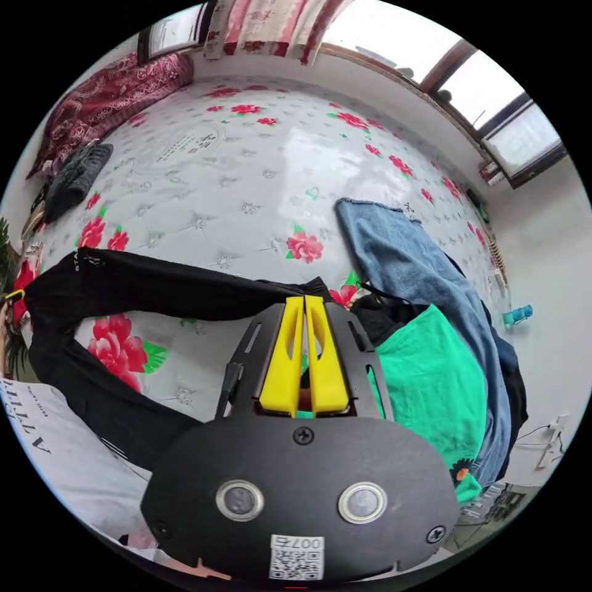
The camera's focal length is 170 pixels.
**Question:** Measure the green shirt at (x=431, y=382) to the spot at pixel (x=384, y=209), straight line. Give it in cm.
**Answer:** 51.8

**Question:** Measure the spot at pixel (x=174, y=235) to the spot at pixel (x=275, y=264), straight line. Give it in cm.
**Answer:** 26.9

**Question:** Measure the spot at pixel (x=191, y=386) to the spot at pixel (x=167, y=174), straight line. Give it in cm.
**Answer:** 62.5

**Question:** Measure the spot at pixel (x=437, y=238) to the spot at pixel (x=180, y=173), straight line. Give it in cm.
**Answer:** 100.2

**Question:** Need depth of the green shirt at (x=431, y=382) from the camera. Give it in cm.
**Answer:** 22.7

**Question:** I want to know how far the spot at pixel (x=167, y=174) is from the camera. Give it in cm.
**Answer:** 36.9

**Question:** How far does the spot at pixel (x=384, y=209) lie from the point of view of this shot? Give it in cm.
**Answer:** 48.6

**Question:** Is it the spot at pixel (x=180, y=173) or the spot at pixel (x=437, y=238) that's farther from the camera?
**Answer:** spot at pixel (x=437, y=238)

